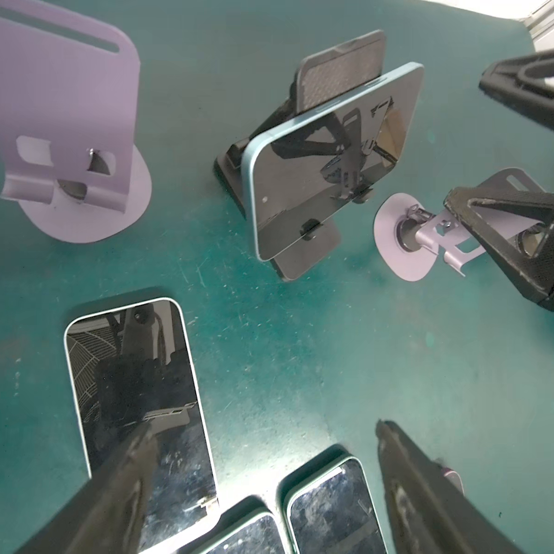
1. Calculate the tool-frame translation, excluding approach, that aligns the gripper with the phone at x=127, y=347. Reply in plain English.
It's 8.9 cm left and 4.8 cm down.
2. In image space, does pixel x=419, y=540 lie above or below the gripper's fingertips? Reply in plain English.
In the image, pixel x=419, y=540 is below the gripper's fingertips.
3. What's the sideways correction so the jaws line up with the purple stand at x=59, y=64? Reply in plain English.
Just about 8.1 cm left.
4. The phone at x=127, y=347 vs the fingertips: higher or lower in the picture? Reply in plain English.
In the picture, the phone at x=127, y=347 appears higher than the fingertips.
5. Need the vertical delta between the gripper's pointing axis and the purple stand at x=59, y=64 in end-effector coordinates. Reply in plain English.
Offset is 10.0 cm up.
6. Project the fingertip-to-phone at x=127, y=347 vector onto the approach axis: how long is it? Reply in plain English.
Close to 10.0 cm.
